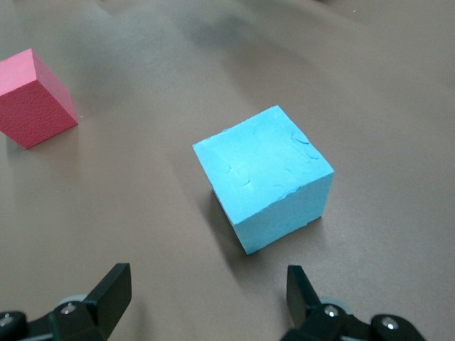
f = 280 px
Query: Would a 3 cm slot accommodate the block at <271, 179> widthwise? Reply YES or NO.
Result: NO
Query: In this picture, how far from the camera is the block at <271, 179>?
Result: 15 cm
